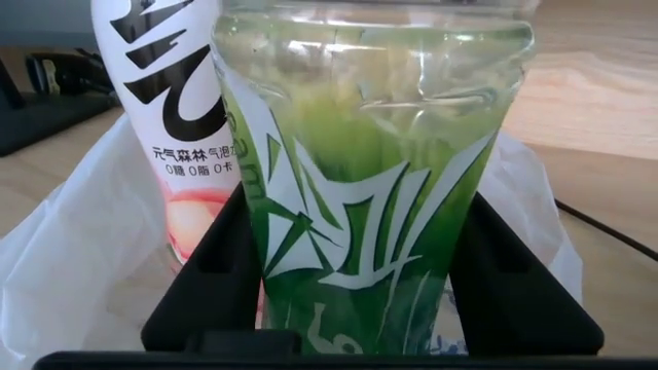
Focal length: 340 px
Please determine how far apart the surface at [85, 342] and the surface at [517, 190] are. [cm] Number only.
23

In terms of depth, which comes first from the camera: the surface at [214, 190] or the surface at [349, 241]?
surface at [349, 241]

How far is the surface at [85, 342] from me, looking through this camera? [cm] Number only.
14

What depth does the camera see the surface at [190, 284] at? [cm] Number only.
8

